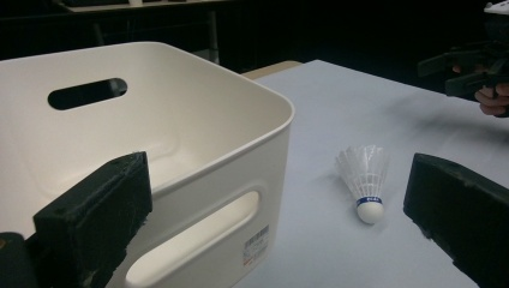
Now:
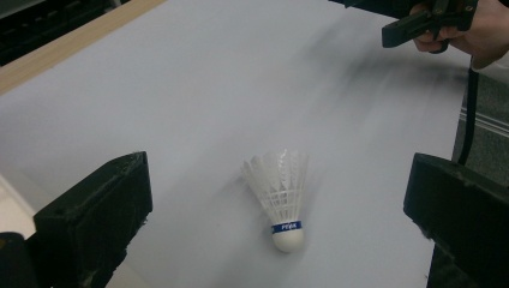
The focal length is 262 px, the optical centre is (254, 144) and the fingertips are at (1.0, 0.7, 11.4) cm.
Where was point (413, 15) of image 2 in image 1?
[472, 73]
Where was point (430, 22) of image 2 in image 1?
[486, 79]
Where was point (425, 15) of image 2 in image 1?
[482, 74]
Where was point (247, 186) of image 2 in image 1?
[337, 179]
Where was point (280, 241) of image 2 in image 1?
[362, 212]
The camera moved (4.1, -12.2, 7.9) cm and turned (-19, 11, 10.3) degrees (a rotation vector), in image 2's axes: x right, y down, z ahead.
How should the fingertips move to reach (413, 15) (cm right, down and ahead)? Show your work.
In image 1: (472, 73)
Lens distortion: small
Without the rotation = (472, 73) rotated by (19, -11, -10.3) degrees = (403, -53)
Shift in y = -53 - 15 = -68 px
Pixels from centre = -53 - 144 = -197 px
Depth = (focal length × move down - pixels from centre × move ahead) / shift = (262 × (-12.2) - (-197) × 7.9) / (-68) = (-3196.4 - (-1556.3)) / (-68) = -1640.1 / (-68) = 24.1 cm
Right of the camera ≈ 14.8 cm
Down from the camera ≈ -12.1 cm
From the fingertips = (right, down, depth) - fingertips = (14.8, -12.1, 24.1) - (1.0, 0.7, 11.4) = (13.8, -12.8, 12.7) cm
Is that point where the fingertips would close? no
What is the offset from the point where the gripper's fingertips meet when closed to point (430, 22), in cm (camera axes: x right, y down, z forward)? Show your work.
In image 1: (486, 79)
Lens distortion: small
Without the rotation = (486, 79) rotated by (19, -11, -10.3) degrees = (415, -47)
Shift in y = -47 - 22 = -69 px
Pixels from centre = -47 - 144 = -191 px
Depth = (focal length × move down - pixels from centre × move ahead) / shift = (262 × (-12.2) - (-191) × 7.9) / (-69) = (-3196.4 - (-1508.9)) / (-69) = -1687.5 / (-69) = 24.5 cm
Right of the camera ≈ 16.7 cm
Down from the camera ≈ -11.6 cm
From the fingertips = (right, down, depth) - fingertips = (16.7, -11.6, 24.5) - (1.0, 0.7, 11.4) = (15.7, -12.3, 13.1) cm
Is that point where the fingertips would close? no
